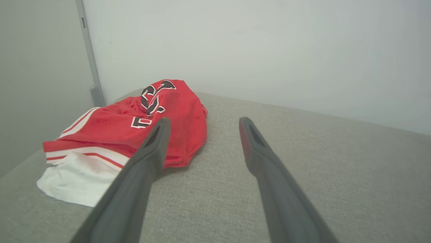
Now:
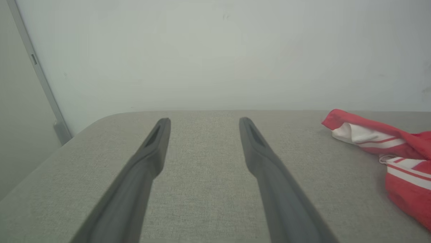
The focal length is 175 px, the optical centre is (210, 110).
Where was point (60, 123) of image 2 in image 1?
[96, 87]
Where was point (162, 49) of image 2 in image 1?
[207, 30]
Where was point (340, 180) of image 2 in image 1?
[384, 191]
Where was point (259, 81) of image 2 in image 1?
[300, 78]
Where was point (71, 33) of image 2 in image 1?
[122, 2]
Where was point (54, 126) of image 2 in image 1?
[91, 89]
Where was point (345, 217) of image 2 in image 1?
[387, 227]
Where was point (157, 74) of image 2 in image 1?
[196, 55]
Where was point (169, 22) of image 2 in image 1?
[219, 4]
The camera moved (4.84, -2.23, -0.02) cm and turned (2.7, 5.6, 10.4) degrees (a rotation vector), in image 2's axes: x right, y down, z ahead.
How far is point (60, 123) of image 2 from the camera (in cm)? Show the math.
In image 1: (96, 87)
Lens distortion: small
Without the rotation = (96, 87) rotated by (-2.7, -5.6, -10.4) degrees = (69, 118)
Shift in x = 69 − 60 = 9 px, too small to triangulate
Depth ≈ 74.6 cm
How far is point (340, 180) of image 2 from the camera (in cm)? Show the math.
In image 1: (384, 191)
Lens distortion: too large to triangulate
Depth ≈ 25.6 cm
